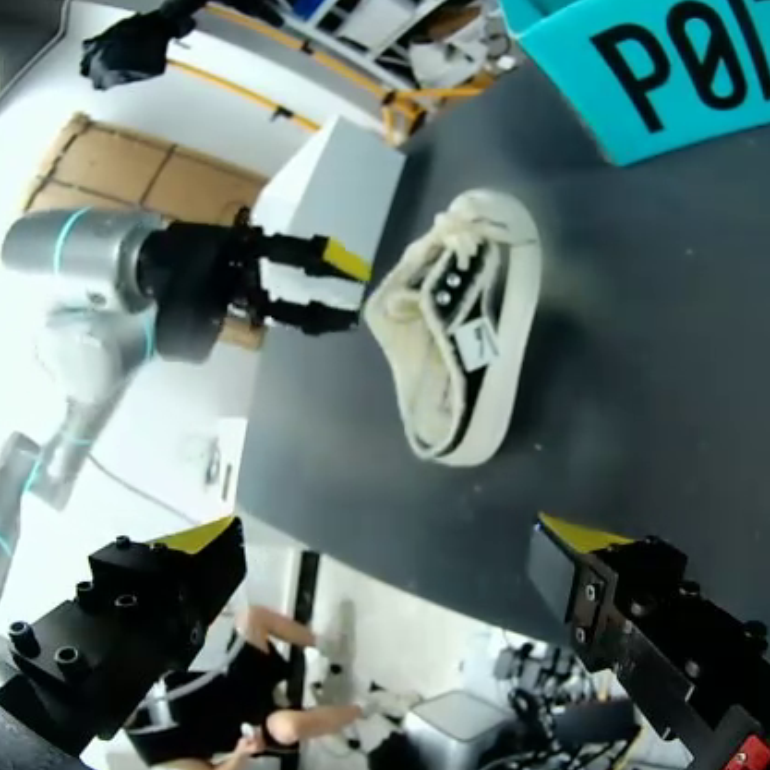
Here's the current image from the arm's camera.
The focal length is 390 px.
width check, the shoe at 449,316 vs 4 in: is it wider yes
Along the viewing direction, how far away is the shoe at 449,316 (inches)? 11.0
